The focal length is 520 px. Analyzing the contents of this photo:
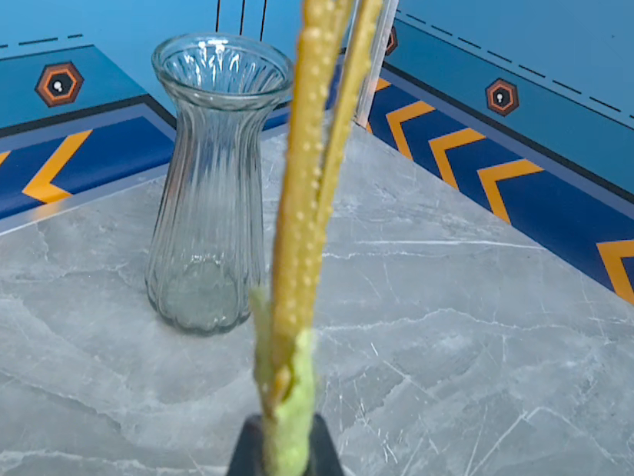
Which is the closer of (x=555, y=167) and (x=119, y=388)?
(x=119, y=388)

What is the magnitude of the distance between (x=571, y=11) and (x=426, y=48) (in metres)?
0.20

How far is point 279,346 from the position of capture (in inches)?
2.95

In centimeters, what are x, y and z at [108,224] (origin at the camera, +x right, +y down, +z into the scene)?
(-21.2, -1.5, 51.3)

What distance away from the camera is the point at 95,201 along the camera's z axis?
53.4cm

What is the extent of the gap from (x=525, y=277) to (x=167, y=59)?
43.7 centimetres

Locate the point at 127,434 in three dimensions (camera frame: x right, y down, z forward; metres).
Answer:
(-0.133, 0.124, 0.377)

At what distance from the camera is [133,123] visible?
1.866 feet

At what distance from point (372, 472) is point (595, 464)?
0.591ft

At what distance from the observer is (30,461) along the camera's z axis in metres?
0.35

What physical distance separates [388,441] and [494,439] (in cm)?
8.7

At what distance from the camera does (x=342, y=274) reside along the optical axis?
20.94 inches

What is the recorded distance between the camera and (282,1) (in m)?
0.62

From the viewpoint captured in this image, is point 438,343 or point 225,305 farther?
point 438,343

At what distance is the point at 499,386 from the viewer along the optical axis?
47.6cm

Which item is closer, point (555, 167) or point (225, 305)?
point (225, 305)

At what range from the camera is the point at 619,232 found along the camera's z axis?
639 mm

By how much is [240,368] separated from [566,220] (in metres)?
0.47

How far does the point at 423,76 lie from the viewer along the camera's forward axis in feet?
2.44

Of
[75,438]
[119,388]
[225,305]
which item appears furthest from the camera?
[225,305]

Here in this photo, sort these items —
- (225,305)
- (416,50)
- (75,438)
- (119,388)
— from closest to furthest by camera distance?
(75,438) < (119,388) < (225,305) < (416,50)

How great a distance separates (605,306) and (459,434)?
0.25 meters

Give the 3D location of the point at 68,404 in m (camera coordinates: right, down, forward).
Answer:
(-0.179, 0.108, 0.381)
